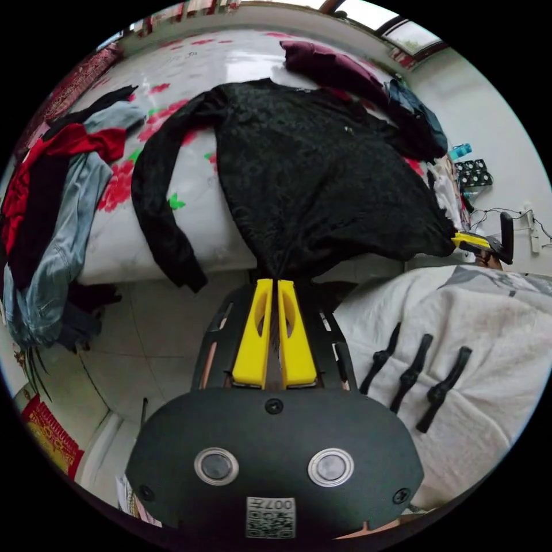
Determine whether point (160, 245) is positioned farther from the camera than point (146, 300).
Nope.
Determine whether point (209, 194) or point (225, 364) is closer to the camera.
point (225, 364)
How far does point (160, 245) sit from point (225, 364)? I need it in metres.
0.250
